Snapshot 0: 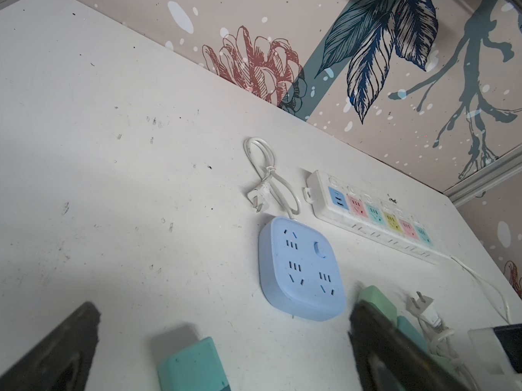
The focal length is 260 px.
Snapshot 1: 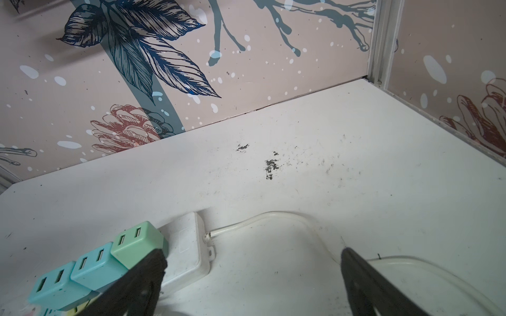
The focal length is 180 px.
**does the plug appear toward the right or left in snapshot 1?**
Left

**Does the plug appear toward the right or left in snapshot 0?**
Right

